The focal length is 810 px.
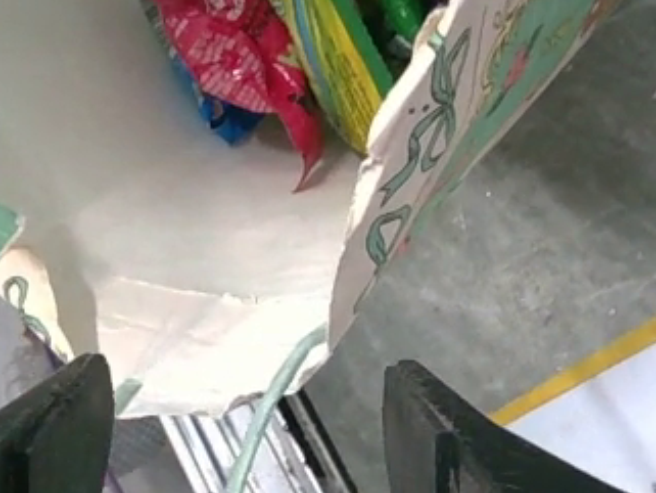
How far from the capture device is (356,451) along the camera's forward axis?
0.412m

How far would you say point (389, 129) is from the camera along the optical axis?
13.7 centimetres

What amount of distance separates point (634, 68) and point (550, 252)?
0.266 feet

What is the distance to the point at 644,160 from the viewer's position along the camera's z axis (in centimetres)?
32.6

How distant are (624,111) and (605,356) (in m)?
0.134

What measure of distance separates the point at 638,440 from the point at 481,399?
140 millimetres

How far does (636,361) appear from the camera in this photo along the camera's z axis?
22.4 centimetres

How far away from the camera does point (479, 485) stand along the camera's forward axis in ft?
0.280

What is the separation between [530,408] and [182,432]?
0.270 m

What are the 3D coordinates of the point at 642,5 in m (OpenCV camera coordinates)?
(0.123, -0.095, 0.325)

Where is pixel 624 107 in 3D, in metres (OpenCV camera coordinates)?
(0.118, -0.056, 0.330)

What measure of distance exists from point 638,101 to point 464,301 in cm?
11.3

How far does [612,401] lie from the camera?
238 millimetres

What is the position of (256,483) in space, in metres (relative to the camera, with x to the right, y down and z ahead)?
(-0.041, 0.135, 0.453)

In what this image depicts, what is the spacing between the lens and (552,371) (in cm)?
35.1

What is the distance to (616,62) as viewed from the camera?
332 mm

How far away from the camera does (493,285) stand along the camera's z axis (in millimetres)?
366

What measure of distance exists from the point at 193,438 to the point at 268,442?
59 mm
